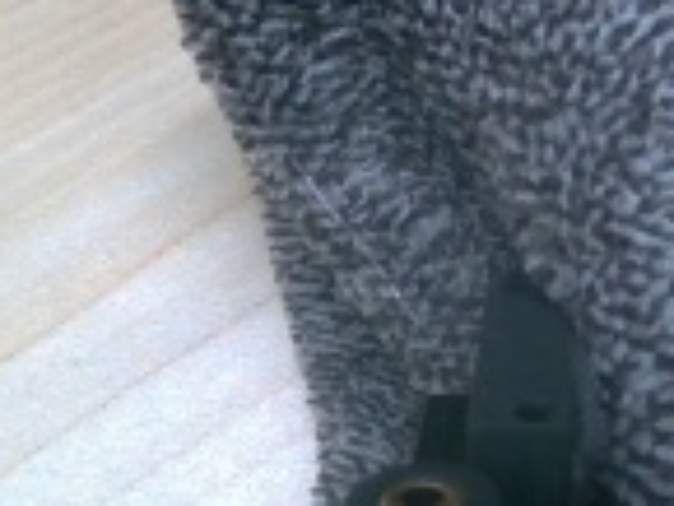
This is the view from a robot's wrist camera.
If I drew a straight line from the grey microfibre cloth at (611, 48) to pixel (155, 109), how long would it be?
~0.076m
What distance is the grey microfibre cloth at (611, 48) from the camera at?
~0.084m
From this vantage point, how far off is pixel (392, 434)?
~0.103m
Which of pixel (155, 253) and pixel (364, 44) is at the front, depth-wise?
pixel (364, 44)
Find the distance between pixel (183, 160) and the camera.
~0.142m
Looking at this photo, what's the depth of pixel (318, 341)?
~0.113m
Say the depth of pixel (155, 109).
~0.144m
